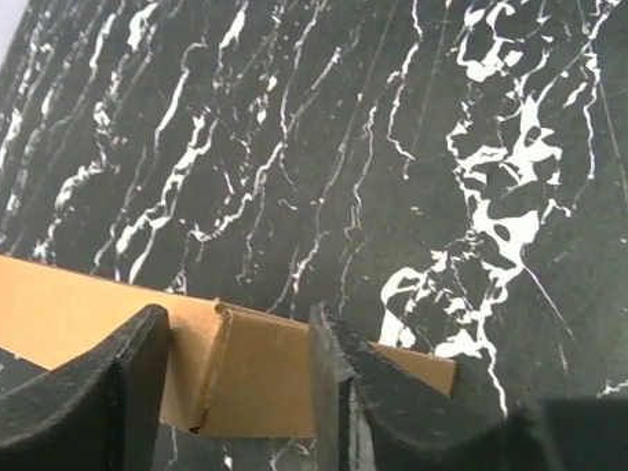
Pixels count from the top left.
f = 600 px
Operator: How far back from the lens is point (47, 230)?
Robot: 0.472 metres.
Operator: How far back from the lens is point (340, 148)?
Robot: 0.318 metres.
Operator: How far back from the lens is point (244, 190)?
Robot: 0.350 metres.
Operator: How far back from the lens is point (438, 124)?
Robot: 0.287 metres.
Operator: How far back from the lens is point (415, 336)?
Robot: 0.259 metres.
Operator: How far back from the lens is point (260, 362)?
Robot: 0.146 metres.
